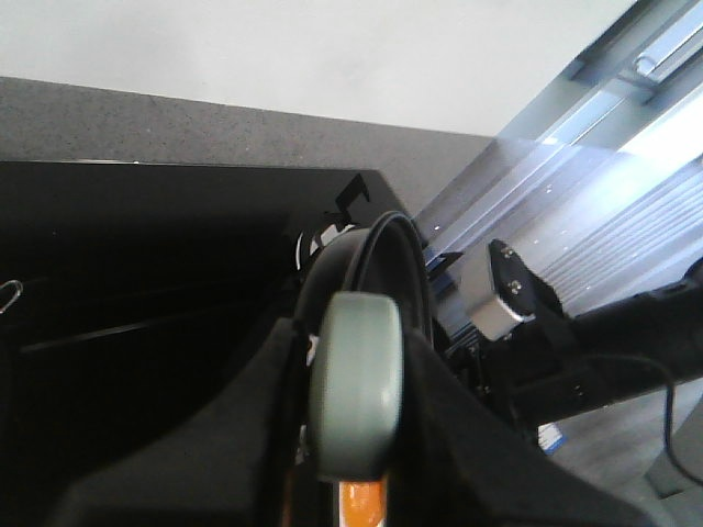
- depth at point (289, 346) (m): 0.110
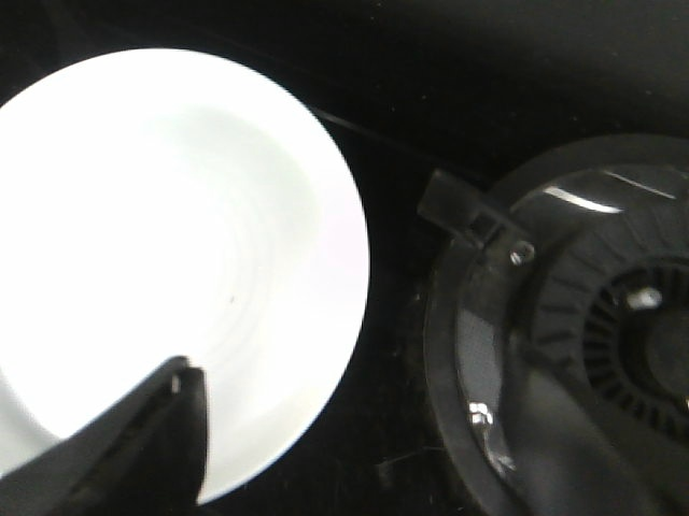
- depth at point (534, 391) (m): 0.109
